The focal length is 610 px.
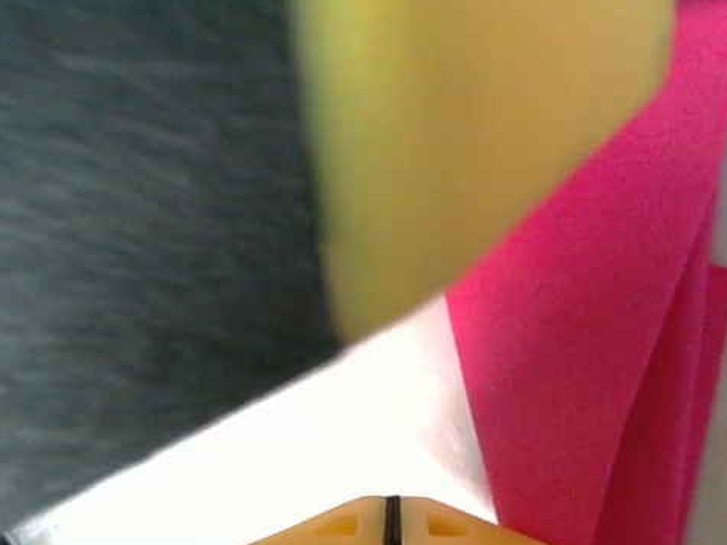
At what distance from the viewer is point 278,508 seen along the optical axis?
0.473 ft

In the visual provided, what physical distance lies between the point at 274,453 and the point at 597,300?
0.09 meters

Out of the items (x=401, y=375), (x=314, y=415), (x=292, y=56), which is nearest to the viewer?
(x=292, y=56)

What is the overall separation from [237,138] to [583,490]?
0.220 feet

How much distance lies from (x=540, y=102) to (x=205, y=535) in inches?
6.96

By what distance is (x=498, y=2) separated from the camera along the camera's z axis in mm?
30

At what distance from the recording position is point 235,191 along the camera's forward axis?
2.8cm

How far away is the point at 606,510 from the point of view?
74mm

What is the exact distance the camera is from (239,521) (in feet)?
0.53

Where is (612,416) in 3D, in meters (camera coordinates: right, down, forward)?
(0.031, 0.018, 0.072)

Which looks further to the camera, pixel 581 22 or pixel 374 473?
pixel 374 473

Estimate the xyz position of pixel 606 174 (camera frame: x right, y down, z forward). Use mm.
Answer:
(28, -11, 70)

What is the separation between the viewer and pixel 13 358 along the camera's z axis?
0.03 metres

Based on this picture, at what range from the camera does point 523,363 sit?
7.8cm

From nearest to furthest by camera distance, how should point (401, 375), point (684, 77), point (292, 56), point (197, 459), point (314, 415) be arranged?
point (292, 56) < point (684, 77) < point (401, 375) < point (314, 415) < point (197, 459)

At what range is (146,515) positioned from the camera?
0.683 feet

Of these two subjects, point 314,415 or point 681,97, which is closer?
point 681,97

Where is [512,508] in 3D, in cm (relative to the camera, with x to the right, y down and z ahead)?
(2.0, 3.2, 8.1)

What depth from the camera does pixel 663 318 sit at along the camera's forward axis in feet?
0.22

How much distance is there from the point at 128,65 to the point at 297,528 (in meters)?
0.07

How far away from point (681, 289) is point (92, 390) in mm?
61

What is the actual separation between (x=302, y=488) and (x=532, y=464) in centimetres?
7.2

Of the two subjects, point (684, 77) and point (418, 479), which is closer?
point (684, 77)
